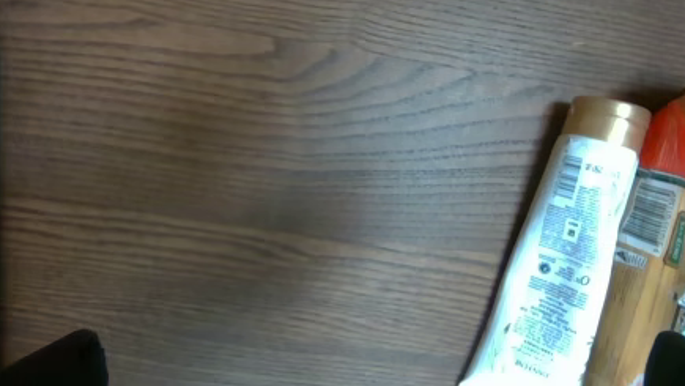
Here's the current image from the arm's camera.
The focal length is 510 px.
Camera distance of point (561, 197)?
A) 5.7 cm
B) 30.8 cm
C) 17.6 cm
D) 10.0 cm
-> B)
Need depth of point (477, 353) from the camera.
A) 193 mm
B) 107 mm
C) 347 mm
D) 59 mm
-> C)
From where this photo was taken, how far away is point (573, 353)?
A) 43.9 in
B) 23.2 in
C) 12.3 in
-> C)
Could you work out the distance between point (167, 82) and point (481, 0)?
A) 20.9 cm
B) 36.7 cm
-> A)
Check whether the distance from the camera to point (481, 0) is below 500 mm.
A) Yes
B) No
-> A)
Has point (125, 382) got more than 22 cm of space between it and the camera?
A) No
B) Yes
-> B)
